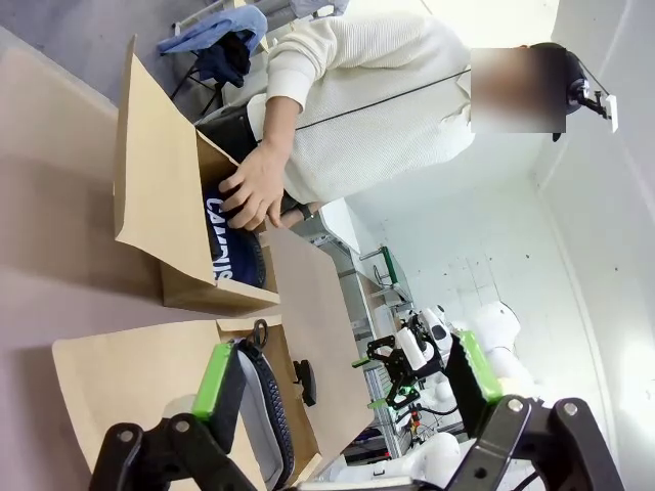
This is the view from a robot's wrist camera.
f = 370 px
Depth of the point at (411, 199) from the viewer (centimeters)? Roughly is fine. 359 centimeters.
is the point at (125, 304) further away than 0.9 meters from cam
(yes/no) No.
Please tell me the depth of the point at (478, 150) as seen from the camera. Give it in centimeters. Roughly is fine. 305 centimeters.
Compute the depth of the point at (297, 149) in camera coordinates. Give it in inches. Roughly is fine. 34 inches.
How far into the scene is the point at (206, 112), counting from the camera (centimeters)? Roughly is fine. 235 centimeters.
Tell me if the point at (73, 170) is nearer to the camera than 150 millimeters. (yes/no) No.
